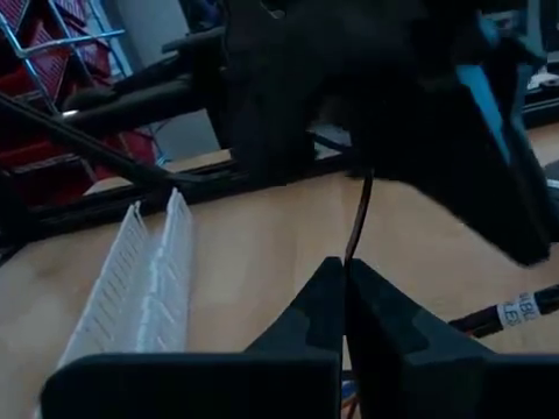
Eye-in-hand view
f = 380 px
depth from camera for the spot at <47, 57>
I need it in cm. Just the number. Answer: 195.6
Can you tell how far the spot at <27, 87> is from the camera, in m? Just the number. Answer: 1.877
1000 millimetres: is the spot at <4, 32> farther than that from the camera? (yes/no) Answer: Yes
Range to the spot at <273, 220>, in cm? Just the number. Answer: 38.4
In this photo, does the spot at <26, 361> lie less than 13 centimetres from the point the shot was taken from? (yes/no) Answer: No
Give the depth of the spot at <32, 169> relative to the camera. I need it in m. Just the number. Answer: 2.099
